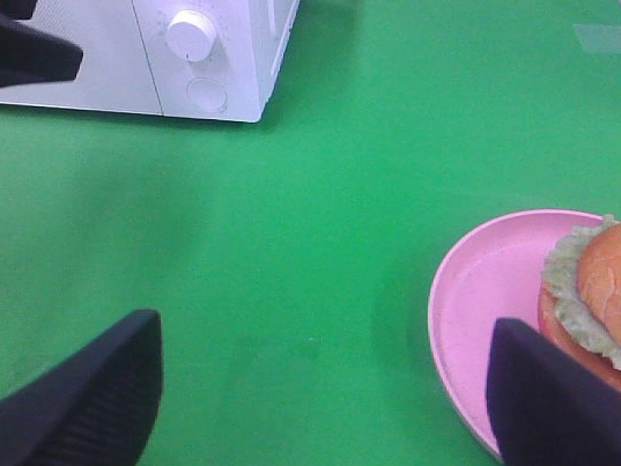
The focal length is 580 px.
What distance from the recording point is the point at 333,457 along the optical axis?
0.358 metres

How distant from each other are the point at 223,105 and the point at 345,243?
0.552ft

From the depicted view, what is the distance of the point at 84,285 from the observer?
0.440 m

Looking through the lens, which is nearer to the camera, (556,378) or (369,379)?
(556,378)

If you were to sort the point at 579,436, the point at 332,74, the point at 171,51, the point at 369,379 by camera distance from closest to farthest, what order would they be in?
the point at 579,436, the point at 369,379, the point at 171,51, the point at 332,74

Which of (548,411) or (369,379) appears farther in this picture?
(369,379)

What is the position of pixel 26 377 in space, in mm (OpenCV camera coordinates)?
(-187, 95, 397)

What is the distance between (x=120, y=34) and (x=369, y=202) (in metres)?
0.245

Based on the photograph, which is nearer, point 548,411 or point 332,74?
point 548,411

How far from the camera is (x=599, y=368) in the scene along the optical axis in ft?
1.151

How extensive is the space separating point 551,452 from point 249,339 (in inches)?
12.80

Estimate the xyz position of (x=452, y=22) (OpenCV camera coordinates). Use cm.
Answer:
(16.5, -24.4, 65.8)

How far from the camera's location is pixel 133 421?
0.105 m

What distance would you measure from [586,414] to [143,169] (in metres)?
0.476

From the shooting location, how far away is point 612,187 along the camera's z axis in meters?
0.489

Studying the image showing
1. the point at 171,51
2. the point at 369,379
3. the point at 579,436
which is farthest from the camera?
the point at 171,51

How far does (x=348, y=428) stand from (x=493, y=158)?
0.277 meters

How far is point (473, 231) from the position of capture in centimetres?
42.8

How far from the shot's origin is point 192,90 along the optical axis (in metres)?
0.502

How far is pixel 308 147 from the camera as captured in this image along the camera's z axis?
52.8 centimetres

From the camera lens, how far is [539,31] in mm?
642

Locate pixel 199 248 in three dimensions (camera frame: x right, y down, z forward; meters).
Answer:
(-0.087, 0.012, 0.459)

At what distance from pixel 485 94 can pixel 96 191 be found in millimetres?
379
